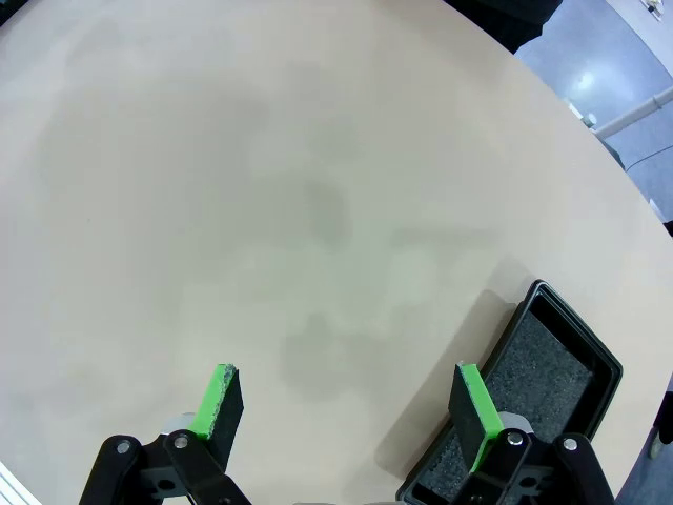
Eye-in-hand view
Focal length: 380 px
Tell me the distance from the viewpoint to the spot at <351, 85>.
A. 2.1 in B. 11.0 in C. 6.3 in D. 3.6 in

B. 11.0 in

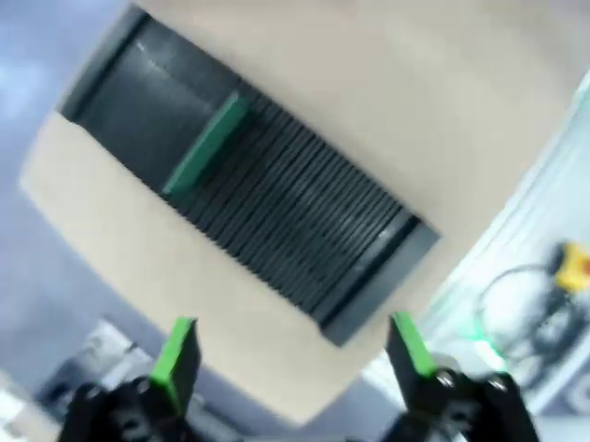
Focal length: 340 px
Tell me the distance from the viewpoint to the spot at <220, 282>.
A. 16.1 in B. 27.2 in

A. 16.1 in

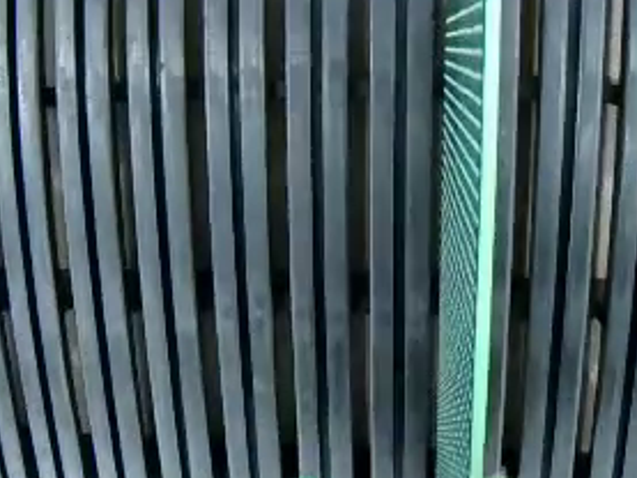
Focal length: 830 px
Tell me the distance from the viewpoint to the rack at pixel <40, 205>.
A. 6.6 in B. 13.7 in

A. 6.6 in

